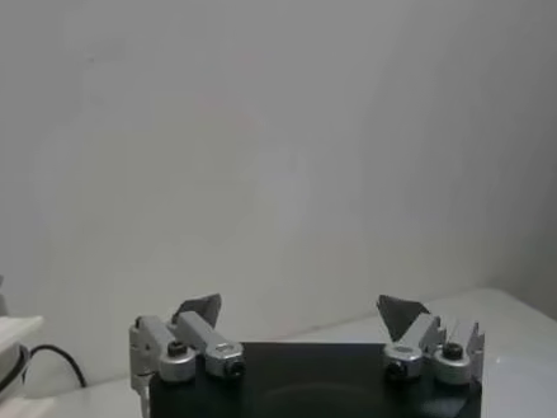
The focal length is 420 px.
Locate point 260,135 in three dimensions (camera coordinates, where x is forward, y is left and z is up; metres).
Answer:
(0.574, 0.024, 0.100)

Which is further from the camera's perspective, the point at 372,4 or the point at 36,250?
the point at 36,250

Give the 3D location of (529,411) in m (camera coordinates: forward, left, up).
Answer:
(0.341, -0.206, -0.166)

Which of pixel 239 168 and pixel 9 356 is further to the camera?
pixel 239 168

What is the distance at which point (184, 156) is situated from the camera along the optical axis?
591 mm

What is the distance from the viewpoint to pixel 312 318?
1.988ft

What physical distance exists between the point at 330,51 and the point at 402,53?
3.84 inches

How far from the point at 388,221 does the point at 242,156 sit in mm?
223

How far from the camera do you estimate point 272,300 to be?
0.60m

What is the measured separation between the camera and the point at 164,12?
55.9 centimetres

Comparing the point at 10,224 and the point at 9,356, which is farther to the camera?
the point at 10,224

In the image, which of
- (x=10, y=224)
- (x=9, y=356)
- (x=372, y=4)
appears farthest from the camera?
(x=10, y=224)

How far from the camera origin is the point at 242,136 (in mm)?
575

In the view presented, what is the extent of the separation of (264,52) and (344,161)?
182 millimetres

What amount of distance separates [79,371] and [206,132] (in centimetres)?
39.4

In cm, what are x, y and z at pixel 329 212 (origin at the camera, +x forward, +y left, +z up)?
(58.7, -7.1, -0.5)

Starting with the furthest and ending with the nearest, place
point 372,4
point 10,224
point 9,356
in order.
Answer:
point 10,224 → point 372,4 → point 9,356

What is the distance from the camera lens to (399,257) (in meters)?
0.60

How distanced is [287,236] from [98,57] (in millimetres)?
361

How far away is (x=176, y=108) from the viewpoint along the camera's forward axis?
57.6cm

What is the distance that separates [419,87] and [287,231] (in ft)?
0.88

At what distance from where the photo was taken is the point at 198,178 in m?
0.59

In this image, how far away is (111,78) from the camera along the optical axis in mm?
583
